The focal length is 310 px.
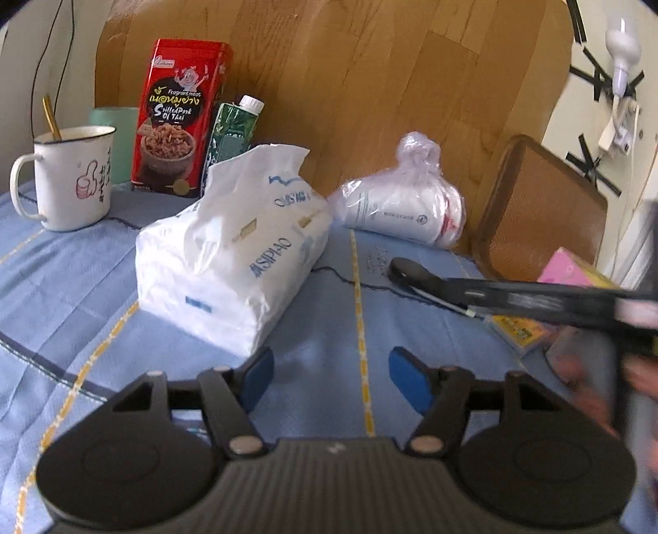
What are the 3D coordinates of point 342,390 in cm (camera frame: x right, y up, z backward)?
(0.4, -6.2, -16.7)

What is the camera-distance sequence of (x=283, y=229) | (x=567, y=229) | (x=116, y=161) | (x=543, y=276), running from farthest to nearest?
(x=567, y=229)
(x=543, y=276)
(x=116, y=161)
(x=283, y=229)

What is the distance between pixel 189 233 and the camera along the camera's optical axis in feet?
0.456

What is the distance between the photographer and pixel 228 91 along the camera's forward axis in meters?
0.368

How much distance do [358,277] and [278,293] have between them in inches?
5.03

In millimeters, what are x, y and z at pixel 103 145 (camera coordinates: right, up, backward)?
(-205, 120, -191)

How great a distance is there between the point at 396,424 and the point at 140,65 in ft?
1.804

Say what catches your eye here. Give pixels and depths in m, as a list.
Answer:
- blue tablecloth (74, 288): 0.155 m

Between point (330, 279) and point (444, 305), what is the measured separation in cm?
11.5

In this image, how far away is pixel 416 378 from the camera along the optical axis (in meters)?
0.113

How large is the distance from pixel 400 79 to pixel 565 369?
16.90 inches

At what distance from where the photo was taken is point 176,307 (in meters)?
0.156

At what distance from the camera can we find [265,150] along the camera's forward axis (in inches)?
7.11

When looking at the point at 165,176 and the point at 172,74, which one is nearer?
the point at 172,74

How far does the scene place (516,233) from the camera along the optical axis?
449 mm

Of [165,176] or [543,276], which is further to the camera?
[543,276]

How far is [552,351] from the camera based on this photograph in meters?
0.253

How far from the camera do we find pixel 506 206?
43.5 cm
